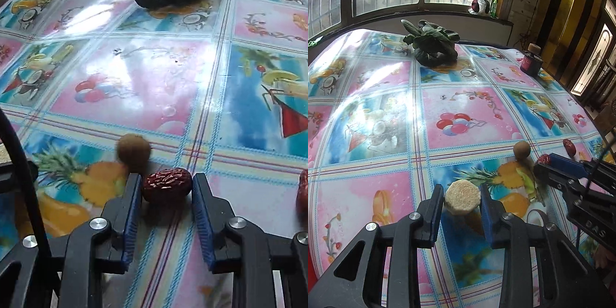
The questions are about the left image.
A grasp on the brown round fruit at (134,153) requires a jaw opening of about 21 mm.
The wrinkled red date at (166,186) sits 120 mm from the camera.
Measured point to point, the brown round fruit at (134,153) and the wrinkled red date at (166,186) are 29 mm apart.
